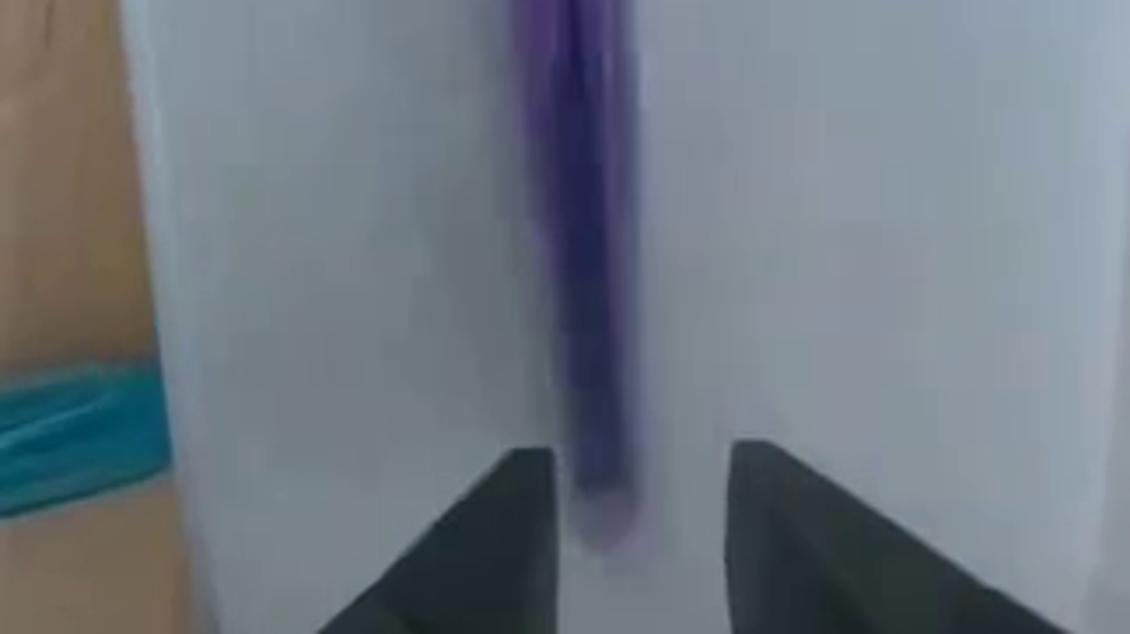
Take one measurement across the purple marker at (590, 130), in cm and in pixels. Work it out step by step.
Actual size ≈ 1.3 cm
Endpoints: (526, 135), (631, 127)
Size in pixels = √((631 - 526)² + (135 - 127)²) = 105 px
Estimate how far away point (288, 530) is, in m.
0.13
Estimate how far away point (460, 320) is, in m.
0.13
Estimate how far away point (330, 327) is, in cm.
13.1
